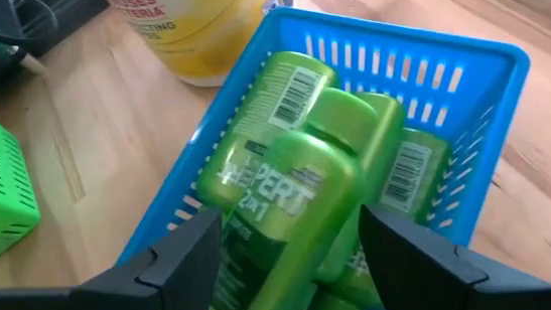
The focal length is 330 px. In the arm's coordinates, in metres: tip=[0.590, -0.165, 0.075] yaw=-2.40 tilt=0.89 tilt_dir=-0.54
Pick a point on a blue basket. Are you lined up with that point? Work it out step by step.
Blue basket: pixel (390, 39)
Where the gripper would land, going straight down: (296, 214)
Gap right in the picture ≈ 0.042 m
Gap up in the picture ≈ 0.075 m
Picture right, in the arm's axes = (cos(yaw), sin(yaw)) = (cos(-2.40), sin(-2.40)) = (-0.737, -0.675)
Picture up, in the arm's axes = (-sin(yaw), cos(yaw)) = (0.675, -0.737)
Move = gap right × picture right + gap up × picture up = 0.042 × (-0.737, -0.675) + 0.075 × (0.675, -0.737) = (0.020, -0.084) m
Target = tip + move = (0.590, -0.165) + (0.020, -0.084) = (0.610, -0.249) m
Distance to move = √(0.020² + (-0.084)²) = 0.086 m
Lined up (within 0.02 m)? 0.086 ≥ 0.02, so no
